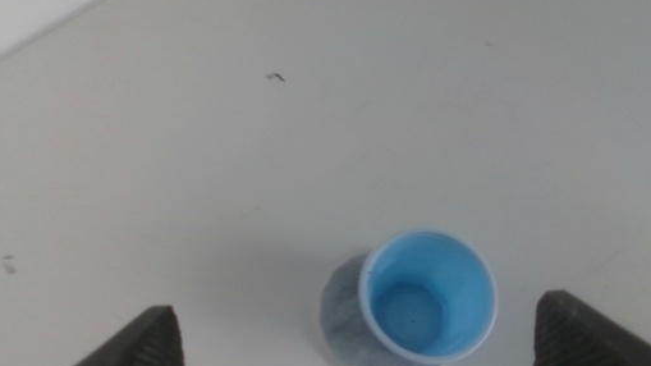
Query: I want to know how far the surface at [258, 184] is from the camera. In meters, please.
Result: 0.429 meters
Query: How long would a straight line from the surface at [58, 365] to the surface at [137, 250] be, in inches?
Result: 3.4 inches
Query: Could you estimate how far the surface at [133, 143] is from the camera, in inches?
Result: 17.5 inches
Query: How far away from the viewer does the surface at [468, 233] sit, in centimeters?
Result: 41.2 centimeters
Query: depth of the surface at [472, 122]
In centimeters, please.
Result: 45.3 centimeters
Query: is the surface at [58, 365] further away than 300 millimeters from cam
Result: Yes
